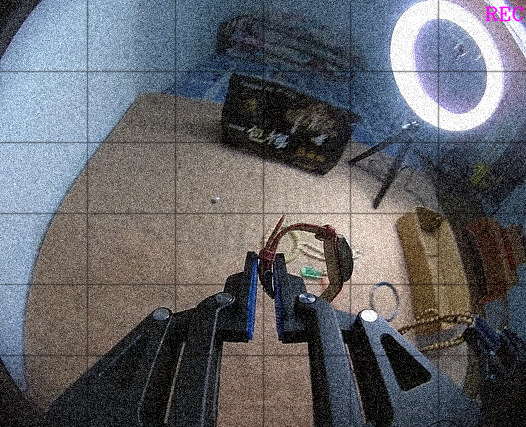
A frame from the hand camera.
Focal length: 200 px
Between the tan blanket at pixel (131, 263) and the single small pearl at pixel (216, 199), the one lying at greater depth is the single small pearl.
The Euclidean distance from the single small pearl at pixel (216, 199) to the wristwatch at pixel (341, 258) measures 23 cm.
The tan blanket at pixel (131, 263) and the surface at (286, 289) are 23 cm apart.
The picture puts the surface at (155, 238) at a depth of 24 cm.
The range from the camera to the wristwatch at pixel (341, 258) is 11 cm.
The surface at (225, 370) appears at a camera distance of 17 cm.
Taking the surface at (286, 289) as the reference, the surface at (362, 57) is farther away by 65 cm.
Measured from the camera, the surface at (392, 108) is 137 cm away.
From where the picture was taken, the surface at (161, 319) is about 6 cm away.
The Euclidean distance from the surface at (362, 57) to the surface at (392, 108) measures 89 cm.
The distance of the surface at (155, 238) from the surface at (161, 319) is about 21 cm.
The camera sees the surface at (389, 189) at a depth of 45 cm.
